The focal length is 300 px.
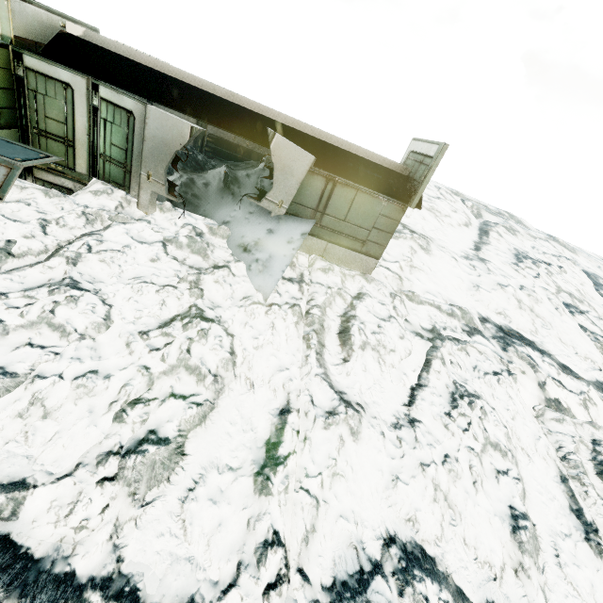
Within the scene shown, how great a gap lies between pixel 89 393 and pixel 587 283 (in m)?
25.3

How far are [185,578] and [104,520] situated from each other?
1190 mm

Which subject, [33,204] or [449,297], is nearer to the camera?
[33,204]

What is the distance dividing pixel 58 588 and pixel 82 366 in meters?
2.69

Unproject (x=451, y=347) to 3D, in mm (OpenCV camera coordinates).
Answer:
(4264, 1297, 8555)

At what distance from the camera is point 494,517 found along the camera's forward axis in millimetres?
5371

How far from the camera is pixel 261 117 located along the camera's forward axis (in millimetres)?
8703

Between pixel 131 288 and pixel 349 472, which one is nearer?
pixel 349 472

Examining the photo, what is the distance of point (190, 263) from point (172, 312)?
1851 millimetres

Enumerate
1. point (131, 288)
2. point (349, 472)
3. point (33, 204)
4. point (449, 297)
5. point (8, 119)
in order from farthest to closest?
point (449, 297), point (8, 119), point (33, 204), point (131, 288), point (349, 472)

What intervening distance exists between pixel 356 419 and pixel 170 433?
3.26 meters

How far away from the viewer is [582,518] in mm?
6035

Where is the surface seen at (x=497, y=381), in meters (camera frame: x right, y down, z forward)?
(5.30, 2.15, 8.14)

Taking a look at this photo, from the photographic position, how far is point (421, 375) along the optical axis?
24.5 ft

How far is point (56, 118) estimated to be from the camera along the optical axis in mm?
7984

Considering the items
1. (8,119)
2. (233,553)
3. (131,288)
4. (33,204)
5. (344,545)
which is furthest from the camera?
(8,119)

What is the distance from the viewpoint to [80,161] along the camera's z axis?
8500 mm

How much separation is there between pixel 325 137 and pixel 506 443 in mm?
9377

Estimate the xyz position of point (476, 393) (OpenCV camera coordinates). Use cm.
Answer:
(434, 228, 749)

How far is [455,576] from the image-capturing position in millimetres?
4586

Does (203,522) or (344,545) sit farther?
(344,545)

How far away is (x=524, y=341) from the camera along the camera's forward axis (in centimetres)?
1031

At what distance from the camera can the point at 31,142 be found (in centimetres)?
828
